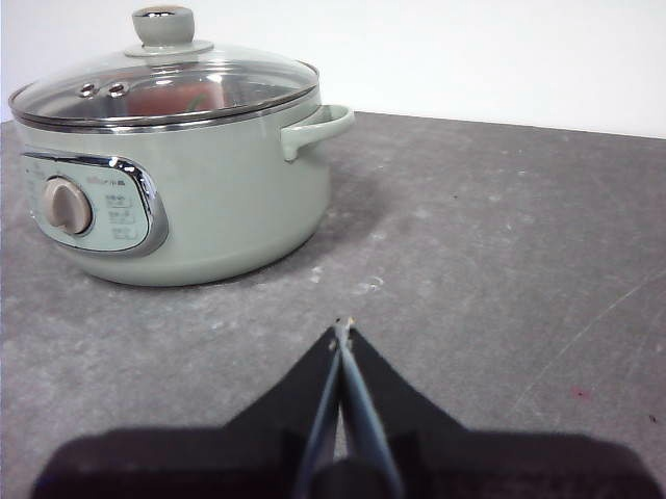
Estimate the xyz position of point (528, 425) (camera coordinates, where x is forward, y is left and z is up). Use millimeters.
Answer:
(259, -102, -98)

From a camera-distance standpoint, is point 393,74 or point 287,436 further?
point 393,74

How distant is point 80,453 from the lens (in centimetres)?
5.3

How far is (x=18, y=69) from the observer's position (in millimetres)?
943

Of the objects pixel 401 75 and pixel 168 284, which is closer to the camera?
pixel 168 284

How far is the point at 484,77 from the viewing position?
718mm

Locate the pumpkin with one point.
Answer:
(172, 99)

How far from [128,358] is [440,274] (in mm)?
239

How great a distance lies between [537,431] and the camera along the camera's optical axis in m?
0.255

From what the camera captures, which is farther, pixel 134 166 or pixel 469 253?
pixel 469 253

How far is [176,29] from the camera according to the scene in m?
0.363

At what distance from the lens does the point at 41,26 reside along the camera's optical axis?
88.8 cm

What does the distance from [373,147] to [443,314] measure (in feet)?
1.229

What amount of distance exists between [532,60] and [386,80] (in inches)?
8.87

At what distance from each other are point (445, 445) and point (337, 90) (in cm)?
82.9

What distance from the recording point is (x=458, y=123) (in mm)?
741

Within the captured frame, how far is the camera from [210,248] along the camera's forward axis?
0.351m

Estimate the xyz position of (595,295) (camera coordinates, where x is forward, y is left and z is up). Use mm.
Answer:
(354, -191, -36)
